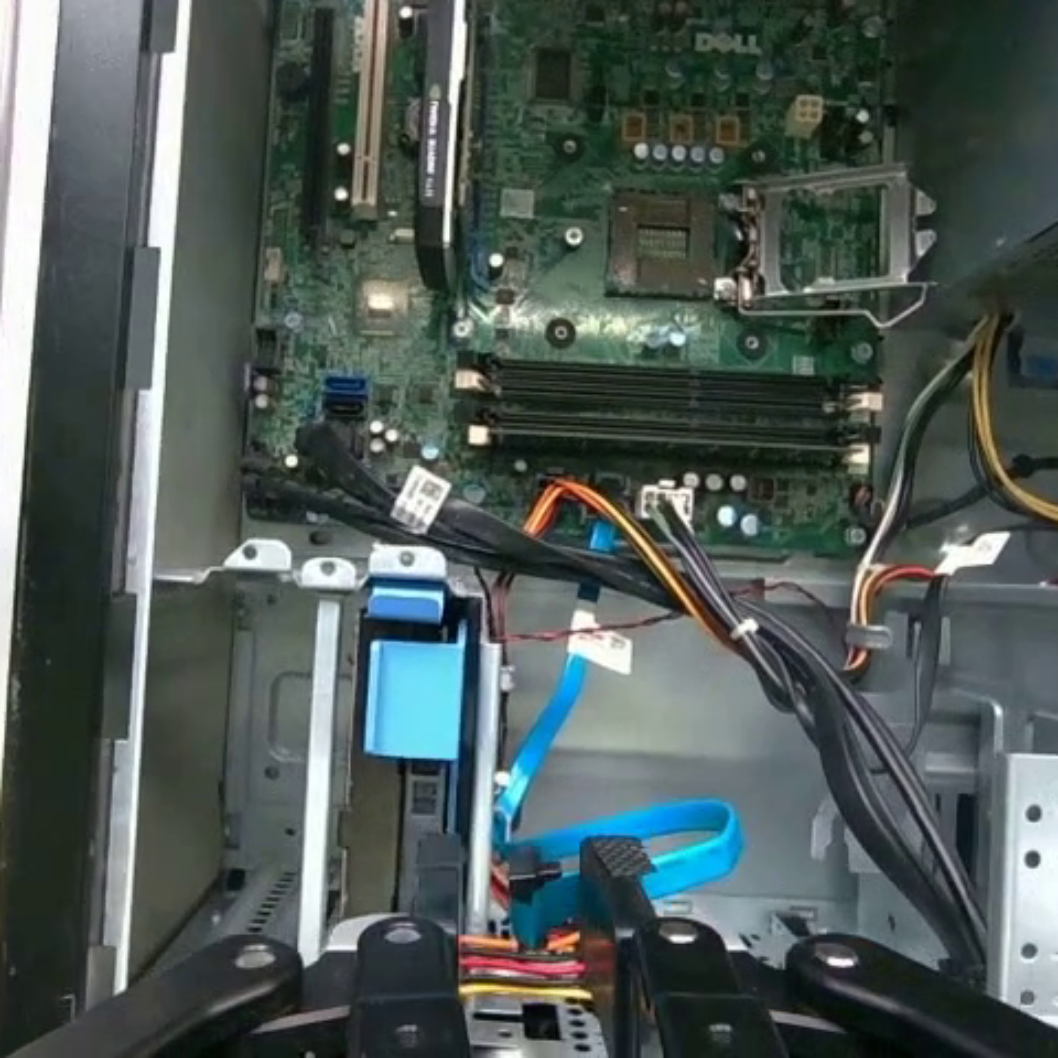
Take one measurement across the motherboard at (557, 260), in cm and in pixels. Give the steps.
Real size ≈ 22.0 cm
Edges: (266, 242), (836, 278)
Size in the image = √((836 − 266)² + (278 − 242)²) = 571 px
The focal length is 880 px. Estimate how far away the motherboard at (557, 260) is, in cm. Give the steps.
Distance from the camera = focal length × real size / size in the image = 880 × 22.0 / 571 = 33.9 cm
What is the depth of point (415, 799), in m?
0.202
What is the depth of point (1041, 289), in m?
0.300
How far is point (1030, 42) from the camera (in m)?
0.264
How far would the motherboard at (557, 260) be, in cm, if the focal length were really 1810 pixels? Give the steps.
Distance from the camera = focal length × real size / size in the image = 1810 × 22.0 / 571 = 69.7 cm
